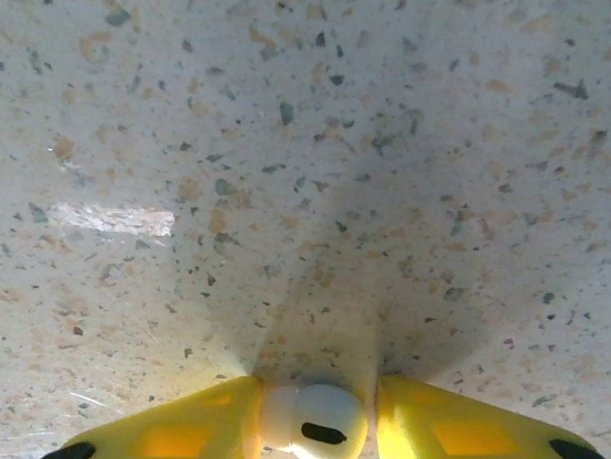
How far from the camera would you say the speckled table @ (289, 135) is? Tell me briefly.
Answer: 0.066 m or so.
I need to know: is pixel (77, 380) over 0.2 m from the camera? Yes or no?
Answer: No
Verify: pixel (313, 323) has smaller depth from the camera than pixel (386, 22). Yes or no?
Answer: No
